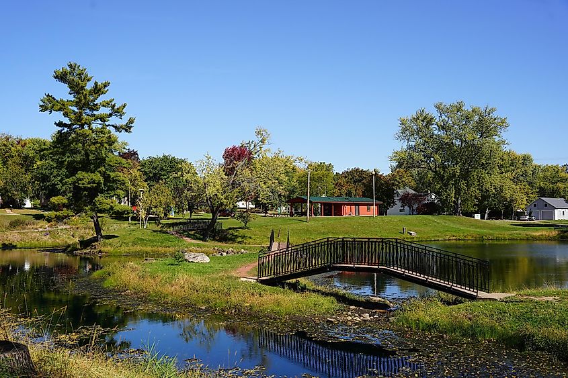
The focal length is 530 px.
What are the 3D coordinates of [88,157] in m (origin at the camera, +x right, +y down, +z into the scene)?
(-17.61, -2.84, 47.66)

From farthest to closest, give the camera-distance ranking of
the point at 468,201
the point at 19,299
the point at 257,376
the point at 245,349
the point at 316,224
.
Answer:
the point at 468,201 > the point at 316,224 > the point at 19,299 > the point at 245,349 > the point at 257,376

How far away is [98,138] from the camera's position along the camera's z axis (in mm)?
46500

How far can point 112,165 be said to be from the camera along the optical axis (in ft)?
161

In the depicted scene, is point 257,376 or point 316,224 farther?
point 316,224

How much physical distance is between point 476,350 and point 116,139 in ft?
131

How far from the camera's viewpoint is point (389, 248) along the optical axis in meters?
22.0

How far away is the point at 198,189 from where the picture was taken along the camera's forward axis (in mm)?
50344

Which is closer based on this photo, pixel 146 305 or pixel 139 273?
pixel 146 305

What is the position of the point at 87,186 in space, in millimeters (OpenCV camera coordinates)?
(-17303, -178, 46656)

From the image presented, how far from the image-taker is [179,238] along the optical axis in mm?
49781

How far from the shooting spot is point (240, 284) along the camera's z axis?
2294 cm

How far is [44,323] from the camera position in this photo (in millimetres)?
18141

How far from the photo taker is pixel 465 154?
77.8m

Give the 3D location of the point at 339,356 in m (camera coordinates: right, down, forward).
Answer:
(1.59, 4.78, 15.06)

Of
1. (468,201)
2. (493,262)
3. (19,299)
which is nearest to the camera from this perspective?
(19,299)

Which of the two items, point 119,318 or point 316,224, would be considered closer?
point 119,318

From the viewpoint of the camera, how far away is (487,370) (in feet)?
42.6

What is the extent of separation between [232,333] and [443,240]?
47.1 m

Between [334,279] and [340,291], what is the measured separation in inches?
208

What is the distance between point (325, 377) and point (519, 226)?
70113 mm

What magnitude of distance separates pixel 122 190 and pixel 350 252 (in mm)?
33311

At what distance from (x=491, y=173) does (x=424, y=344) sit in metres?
68.3
